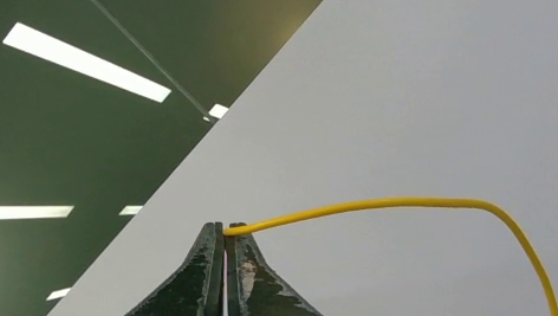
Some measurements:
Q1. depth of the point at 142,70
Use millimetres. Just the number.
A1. 889

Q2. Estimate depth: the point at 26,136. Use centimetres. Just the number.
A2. 94.7

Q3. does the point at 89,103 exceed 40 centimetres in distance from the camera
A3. Yes.

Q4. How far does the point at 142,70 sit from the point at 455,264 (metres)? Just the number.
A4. 0.609

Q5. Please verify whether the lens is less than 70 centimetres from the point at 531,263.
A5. Yes.

